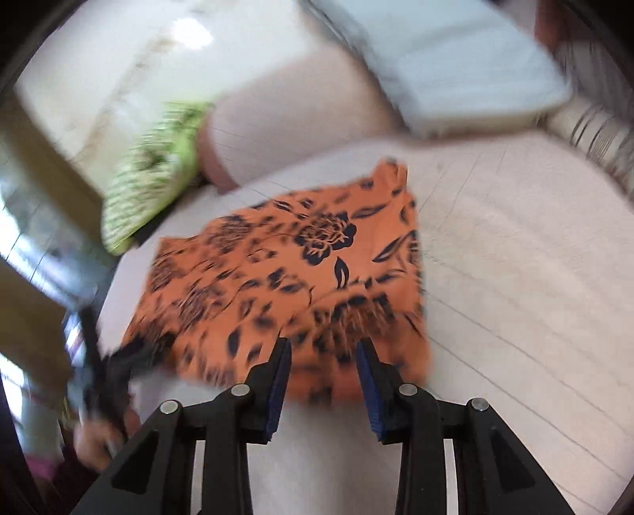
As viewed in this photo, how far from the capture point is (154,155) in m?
0.432

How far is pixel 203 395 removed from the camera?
0.237 metres

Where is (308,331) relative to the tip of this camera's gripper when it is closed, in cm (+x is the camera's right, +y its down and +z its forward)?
(-1.1, 1.3, 8.9)

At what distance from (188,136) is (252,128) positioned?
0.219 meters

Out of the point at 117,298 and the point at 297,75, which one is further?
the point at 117,298

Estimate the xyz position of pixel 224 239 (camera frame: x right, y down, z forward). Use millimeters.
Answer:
(-153, -61, 370)

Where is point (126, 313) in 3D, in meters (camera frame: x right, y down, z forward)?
(-0.464, 0.088, 0.448)

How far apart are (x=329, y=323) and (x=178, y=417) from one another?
16.3 cm

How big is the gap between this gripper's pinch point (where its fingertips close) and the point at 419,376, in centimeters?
8.8

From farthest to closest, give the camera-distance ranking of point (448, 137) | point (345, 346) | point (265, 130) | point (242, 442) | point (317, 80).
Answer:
1. point (265, 130)
2. point (317, 80)
3. point (448, 137)
4. point (345, 346)
5. point (242, 442)

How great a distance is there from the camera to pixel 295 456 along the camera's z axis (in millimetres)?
167

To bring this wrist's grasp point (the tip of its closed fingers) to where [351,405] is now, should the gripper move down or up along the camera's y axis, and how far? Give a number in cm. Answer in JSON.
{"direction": "down", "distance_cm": 6.8}

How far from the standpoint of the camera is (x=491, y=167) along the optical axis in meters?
0.236

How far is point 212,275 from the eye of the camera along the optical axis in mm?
327

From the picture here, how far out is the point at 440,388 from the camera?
15.5 centimetres

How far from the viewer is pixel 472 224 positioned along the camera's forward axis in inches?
8.44

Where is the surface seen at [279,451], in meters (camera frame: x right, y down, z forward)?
(-0.035, 0.156, 0.175)

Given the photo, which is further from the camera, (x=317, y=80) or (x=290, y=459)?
(x=317, y=80)

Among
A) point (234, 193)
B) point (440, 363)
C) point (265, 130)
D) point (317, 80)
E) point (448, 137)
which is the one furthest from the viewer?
point (234, 193)

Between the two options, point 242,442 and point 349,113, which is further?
point 349,113

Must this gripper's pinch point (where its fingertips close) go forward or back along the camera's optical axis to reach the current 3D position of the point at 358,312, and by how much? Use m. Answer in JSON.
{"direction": "forward", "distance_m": 0.080}

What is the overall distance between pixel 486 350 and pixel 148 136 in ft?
2.569

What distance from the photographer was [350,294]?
225 millimetres

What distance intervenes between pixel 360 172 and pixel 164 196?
1.490ft

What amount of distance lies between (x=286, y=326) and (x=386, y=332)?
96 mm

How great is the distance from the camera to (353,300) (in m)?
0.219

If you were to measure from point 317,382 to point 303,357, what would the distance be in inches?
1.02
